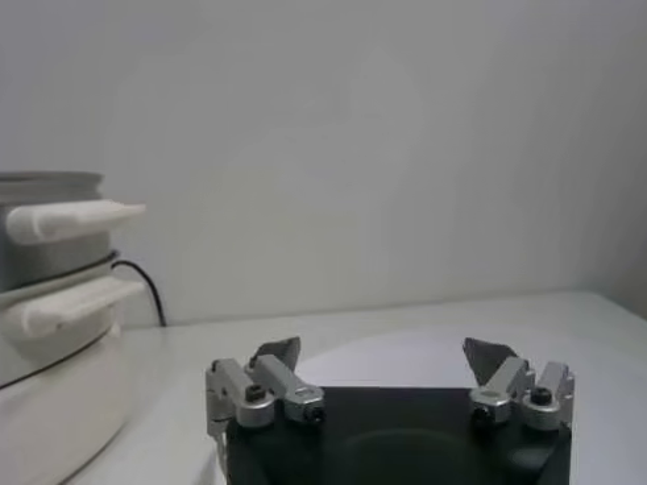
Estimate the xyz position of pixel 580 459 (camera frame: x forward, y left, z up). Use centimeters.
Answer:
(26.6, -16.9, -14.2)

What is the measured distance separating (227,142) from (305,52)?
0.531ft

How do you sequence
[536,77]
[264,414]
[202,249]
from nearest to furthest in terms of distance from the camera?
[264,414] < [536,77] < [202,249]

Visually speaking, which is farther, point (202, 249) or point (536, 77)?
point (202, 249)

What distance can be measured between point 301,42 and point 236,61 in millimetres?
91

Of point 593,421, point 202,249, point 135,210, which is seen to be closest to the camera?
point 593,421

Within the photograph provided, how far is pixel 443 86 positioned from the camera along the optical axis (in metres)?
0.56

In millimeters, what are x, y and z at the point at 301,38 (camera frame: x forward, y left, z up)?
(571, 28, 267)

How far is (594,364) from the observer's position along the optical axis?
0.37 metres

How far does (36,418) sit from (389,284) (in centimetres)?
42.7

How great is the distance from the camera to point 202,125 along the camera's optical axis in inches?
24.20

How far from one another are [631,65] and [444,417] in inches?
23.81

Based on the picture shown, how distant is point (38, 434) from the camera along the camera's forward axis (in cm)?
30.4

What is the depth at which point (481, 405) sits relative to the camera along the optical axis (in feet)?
0.47

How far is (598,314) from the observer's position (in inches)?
19.62

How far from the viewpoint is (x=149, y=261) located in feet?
2.14

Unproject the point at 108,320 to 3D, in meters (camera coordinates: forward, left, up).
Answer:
(0.383, 0.181, -0.067)

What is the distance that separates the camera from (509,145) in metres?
0.56

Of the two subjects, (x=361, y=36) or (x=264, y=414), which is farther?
(x=361, y=36)

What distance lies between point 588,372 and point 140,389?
0.44 m

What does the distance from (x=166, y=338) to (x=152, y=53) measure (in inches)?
15.26

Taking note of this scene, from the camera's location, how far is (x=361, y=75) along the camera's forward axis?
1.867ft

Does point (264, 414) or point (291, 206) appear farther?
point (291, 206)
